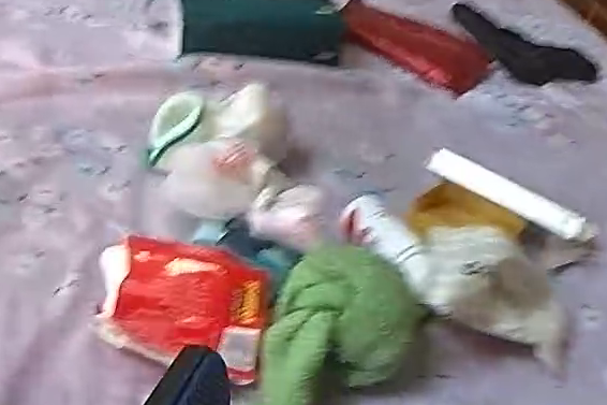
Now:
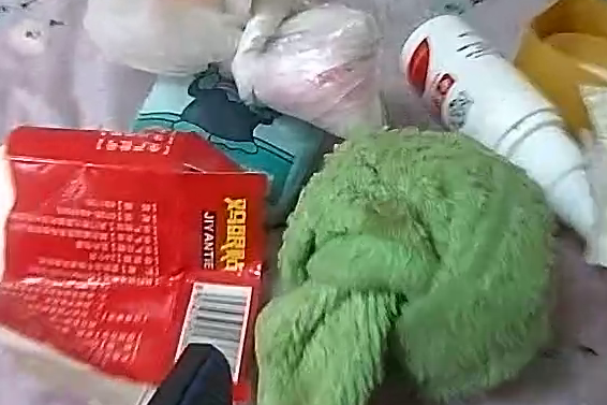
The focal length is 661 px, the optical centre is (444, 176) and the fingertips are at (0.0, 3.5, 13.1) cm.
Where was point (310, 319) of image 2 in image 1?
[291, 329]
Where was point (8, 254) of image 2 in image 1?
[117, 304]
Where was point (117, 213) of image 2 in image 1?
[187, 285]
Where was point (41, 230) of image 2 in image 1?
[141, 292]
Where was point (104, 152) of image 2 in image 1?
[180, 253]
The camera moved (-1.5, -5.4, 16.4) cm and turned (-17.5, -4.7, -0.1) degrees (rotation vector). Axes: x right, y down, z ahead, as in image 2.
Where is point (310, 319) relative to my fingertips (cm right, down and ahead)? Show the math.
Match in image 1: (291, 329)
Lens distortion: small
Corrected for the turn = (291, 329) rotated by (17.5, 4.7, 0.1) degrees = (350, 123)
Shift in y = 123 - 319 = -196 px
Pixels from centre = 123 - 176 = -53 px
Depth = (focal length * move down - pixels from centre * move ahead) / shift = (661 * (-5.4) - (-53) * 16.4) / (-196) = (-3569.4 - (-869.2)) / (-196) = -2700.2 / (-196) = 13.8 cm
Right of the camera ≈ -2.9 cm
Down from the camera ≈ 3.1 cm
From the fingertips = (right, down, depth) - fingertips = (-2.9, 3.1, 13.8) - (0.0, 3.5, 13.1) = (-2.9, -0.4, 0.7) cm
Is that point where the fingertips would close? maybe
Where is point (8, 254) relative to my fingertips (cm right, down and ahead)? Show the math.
Match in image 1: (117, 304)
Lens distortion: too large to triangulate
Depth ≈ 16.2 cm
Right of the camera ≈ -12.8 cm
Down from the camera ≈ 2.3 cm
From the fingertips = (right, down, depth) - fingertips = (-12.8, 2.3, 16.2) - (0.0, 3.5, 13.1) = (-12.8, -1.2, 3.1) cm
Is that point where the fingertips would close? no
